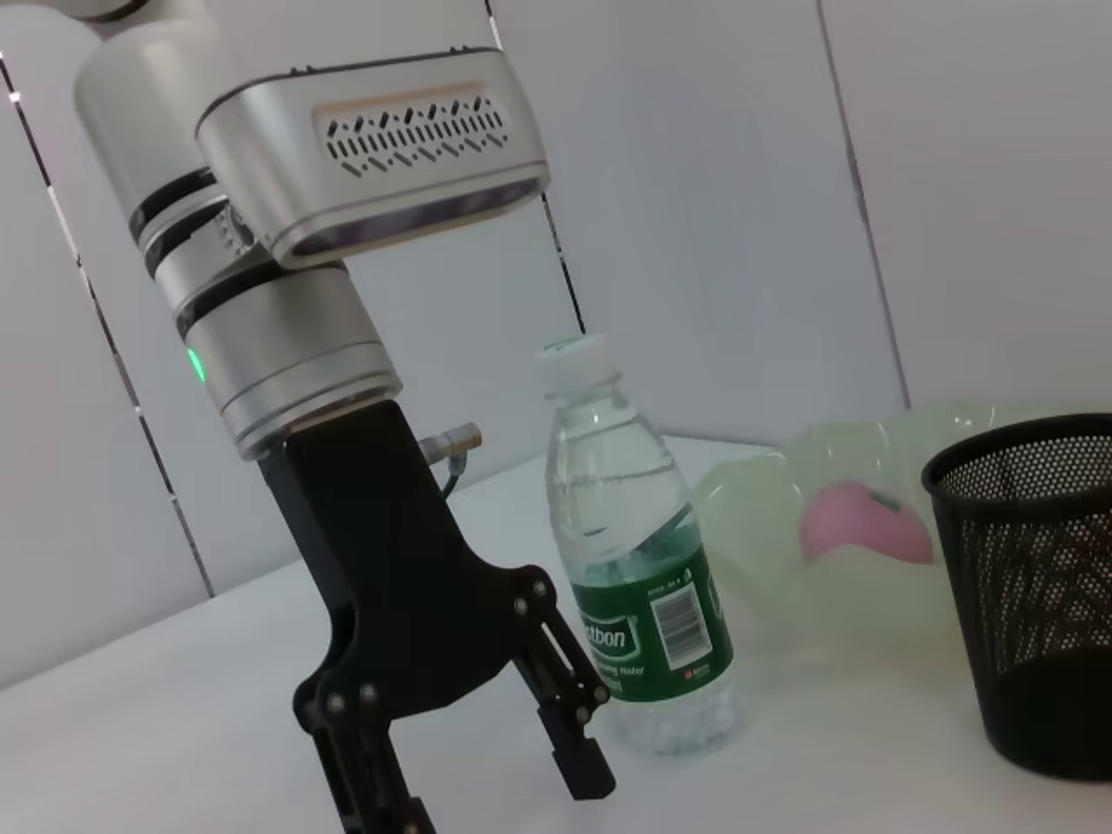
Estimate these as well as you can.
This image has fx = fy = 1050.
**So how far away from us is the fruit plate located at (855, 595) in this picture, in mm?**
467 mm

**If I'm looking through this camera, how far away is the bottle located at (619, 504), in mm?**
429 mm

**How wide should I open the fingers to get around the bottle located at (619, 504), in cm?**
5.9 cm

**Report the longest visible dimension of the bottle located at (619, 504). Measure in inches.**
7.1 in

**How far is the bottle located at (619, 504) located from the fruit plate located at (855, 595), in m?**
0.120 m

